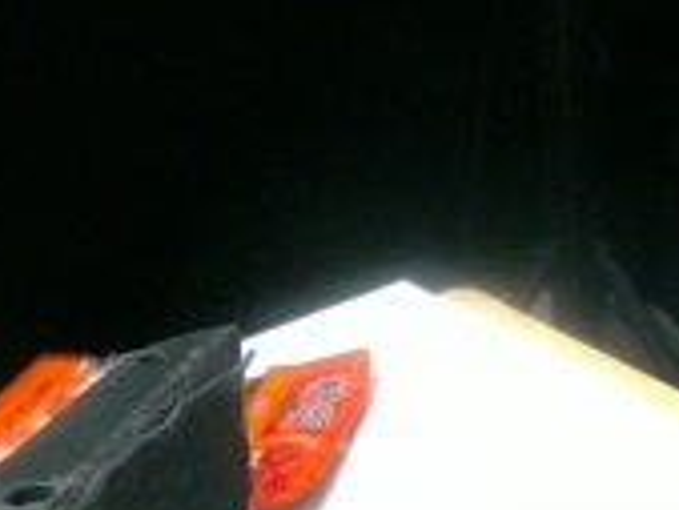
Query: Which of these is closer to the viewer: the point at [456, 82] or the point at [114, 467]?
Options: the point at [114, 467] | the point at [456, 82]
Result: the point at [114, 467]
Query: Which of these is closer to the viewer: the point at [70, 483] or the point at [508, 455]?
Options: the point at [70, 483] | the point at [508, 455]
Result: the point at [70, 483]
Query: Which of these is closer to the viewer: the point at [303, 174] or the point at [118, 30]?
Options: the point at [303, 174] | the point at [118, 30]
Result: the point at [118, 30]
